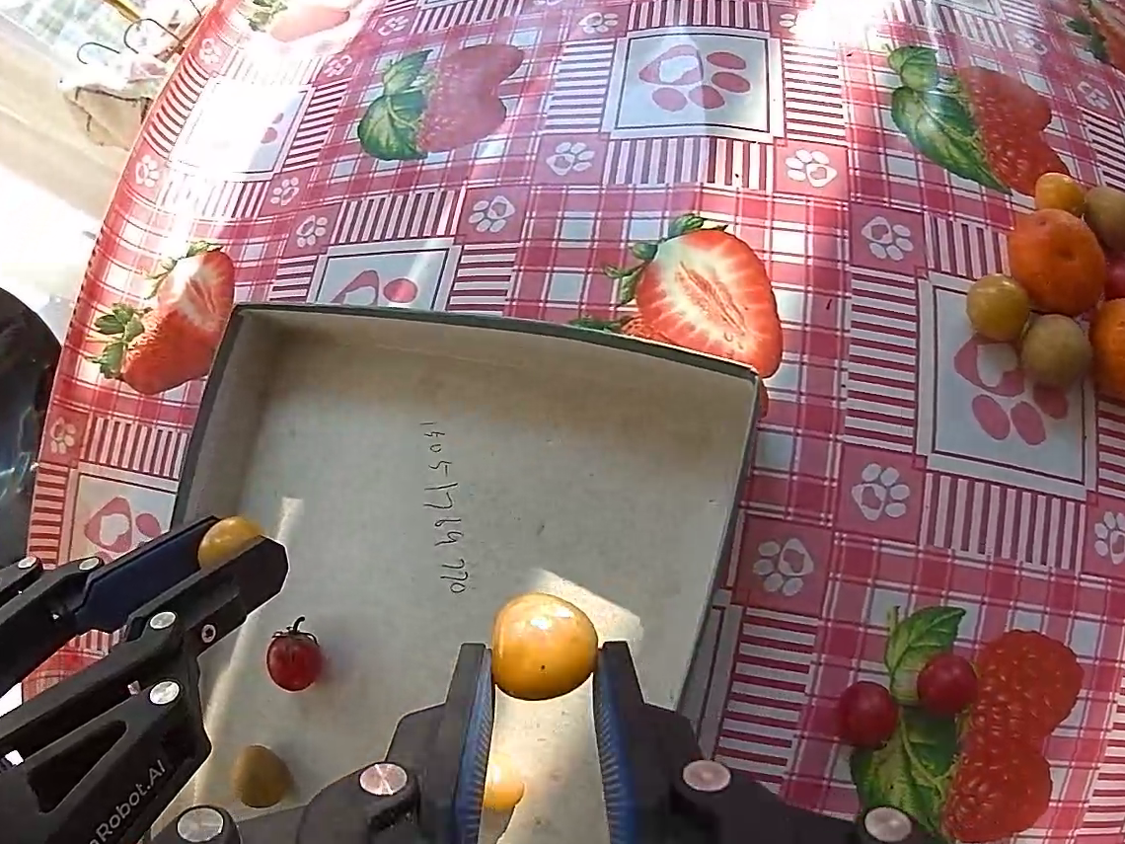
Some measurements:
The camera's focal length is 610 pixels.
the yellow cherry tomato seen at [541, 645] span across = 21mm
closer one (the strawberry-print cloth seen at [913, 480], the red cherry tomato seen at [294, 657]) = The strawberry-print cloth
